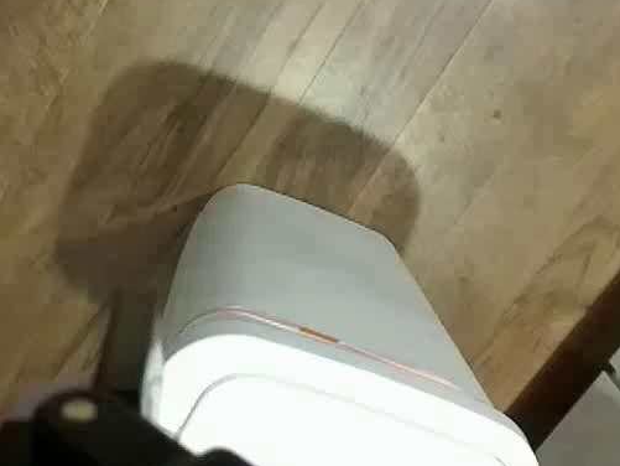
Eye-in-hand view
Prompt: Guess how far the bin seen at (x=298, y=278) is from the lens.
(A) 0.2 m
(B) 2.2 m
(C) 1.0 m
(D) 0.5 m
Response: (C) 1.0 m

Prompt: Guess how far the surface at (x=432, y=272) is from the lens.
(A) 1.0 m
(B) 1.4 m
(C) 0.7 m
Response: (B) 1.4 m

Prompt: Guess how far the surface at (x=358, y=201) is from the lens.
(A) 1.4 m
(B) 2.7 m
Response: (A) 1.4 m

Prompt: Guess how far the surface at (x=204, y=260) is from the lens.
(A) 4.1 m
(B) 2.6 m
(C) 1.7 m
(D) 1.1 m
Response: (D) 1.1 m

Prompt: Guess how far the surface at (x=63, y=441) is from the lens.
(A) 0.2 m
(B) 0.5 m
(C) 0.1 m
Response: (C) 0.1 m

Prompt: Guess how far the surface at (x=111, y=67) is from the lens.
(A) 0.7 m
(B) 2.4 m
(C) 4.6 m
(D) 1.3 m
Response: (D) 1.3 m

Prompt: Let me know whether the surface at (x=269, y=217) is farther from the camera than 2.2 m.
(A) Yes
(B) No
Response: (B) No

